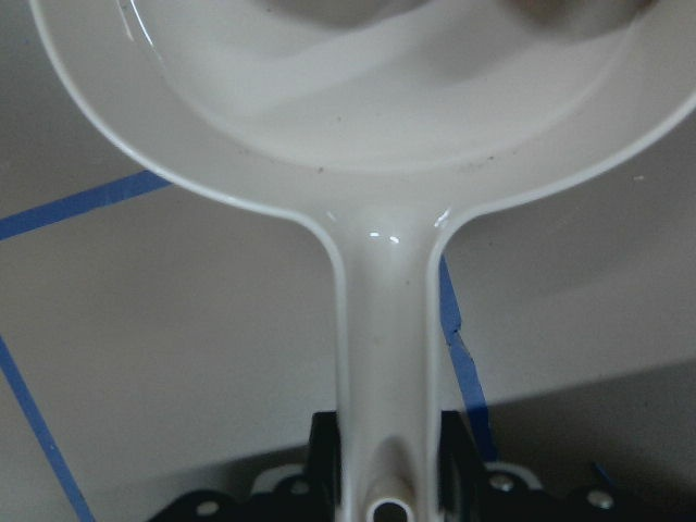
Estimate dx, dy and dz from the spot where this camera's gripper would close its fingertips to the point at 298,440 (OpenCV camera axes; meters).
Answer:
(-0.039, 0.035, 0.102)

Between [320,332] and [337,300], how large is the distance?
9.8 centimetres

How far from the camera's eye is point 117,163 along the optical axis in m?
0.236

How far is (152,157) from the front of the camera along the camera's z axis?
15.7cm

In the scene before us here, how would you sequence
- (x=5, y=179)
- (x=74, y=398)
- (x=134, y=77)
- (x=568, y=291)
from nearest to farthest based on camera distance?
(x=134, y=77) < (x=568, y=291) < (x=5, y=179) < (x=74, y=398)

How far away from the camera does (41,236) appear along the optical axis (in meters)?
0.251

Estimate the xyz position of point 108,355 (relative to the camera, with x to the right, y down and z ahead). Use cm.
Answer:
(-12.6, 4.8, 26.4)

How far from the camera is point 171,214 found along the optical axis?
23.9cm

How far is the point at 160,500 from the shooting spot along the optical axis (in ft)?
0.931

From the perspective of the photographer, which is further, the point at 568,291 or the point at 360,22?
the point at 568,291

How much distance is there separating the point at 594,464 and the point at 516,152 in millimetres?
162

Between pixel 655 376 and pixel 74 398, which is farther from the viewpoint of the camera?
pixel 74 398

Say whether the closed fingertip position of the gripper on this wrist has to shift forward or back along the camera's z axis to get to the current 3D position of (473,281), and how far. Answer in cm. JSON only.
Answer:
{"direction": "forward", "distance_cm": 6.8}

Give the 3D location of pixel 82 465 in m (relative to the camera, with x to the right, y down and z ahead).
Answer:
(-0.152, 0.115, 0.285)

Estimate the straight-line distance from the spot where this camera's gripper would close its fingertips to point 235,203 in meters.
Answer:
0.091

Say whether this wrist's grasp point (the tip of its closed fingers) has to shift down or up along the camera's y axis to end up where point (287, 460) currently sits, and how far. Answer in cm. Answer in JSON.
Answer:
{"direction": "down", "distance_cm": 4.7}

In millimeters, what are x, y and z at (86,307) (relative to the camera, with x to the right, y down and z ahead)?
(-135, 23, 258)

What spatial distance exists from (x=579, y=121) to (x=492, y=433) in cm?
15.1

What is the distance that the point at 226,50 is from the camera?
0.626 feet

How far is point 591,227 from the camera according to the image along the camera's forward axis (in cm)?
21.6

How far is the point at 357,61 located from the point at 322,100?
1.9 cm

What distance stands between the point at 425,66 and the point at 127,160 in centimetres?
14.2

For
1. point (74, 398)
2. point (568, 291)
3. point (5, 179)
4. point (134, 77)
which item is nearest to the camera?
point (134, 77)

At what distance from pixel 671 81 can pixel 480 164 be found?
65 millimetres

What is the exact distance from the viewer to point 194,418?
267mm

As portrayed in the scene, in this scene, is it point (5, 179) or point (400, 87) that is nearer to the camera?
point (400, 87)

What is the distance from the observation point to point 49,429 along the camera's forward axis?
0.281 m
